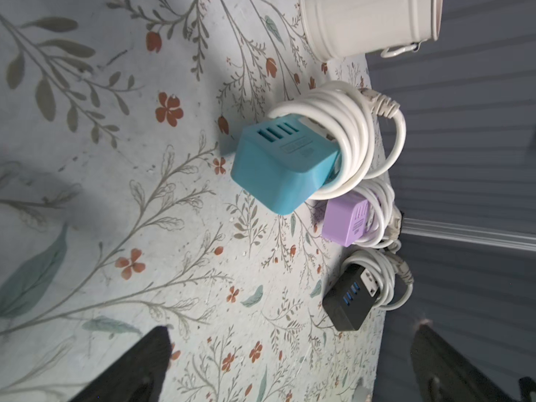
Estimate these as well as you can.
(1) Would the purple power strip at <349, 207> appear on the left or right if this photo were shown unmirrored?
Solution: right
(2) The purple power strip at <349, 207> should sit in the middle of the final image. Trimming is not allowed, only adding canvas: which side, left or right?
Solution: right
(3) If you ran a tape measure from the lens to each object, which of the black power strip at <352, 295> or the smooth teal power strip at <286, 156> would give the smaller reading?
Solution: the smooth teal power strip
